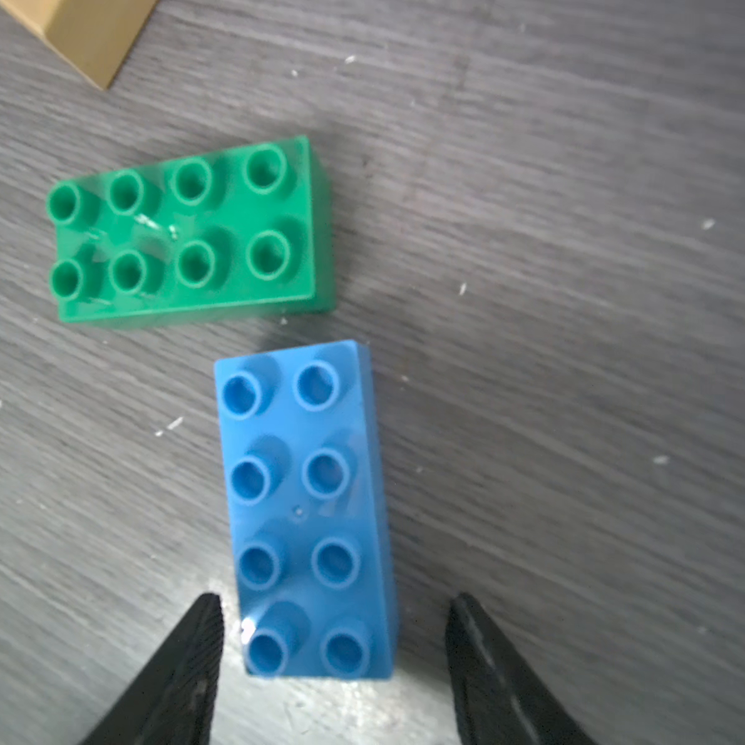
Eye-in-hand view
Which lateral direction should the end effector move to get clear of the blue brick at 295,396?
Right

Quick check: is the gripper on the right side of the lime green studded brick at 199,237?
Yes

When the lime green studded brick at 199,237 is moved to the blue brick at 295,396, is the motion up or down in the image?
Down

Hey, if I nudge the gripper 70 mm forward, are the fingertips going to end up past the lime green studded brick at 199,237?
Yes

